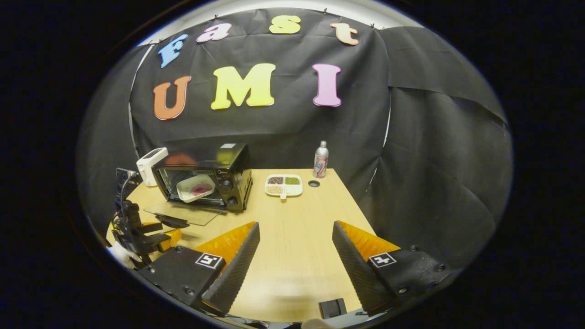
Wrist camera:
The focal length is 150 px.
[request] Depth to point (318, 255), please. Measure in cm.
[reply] 31.4 centimetres
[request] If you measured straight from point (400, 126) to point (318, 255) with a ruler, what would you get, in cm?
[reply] 84.3 centimetres
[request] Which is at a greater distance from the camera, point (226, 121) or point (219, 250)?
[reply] Point (226, 121)
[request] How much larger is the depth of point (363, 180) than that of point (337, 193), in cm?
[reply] 35.5 centimetres
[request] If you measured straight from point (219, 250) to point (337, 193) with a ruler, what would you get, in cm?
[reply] 55.6 centimetres
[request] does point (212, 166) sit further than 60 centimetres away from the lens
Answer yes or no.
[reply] No
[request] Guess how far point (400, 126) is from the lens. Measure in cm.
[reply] 64.8 centimetres
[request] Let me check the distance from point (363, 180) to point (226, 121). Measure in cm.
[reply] 96.3 centimetres
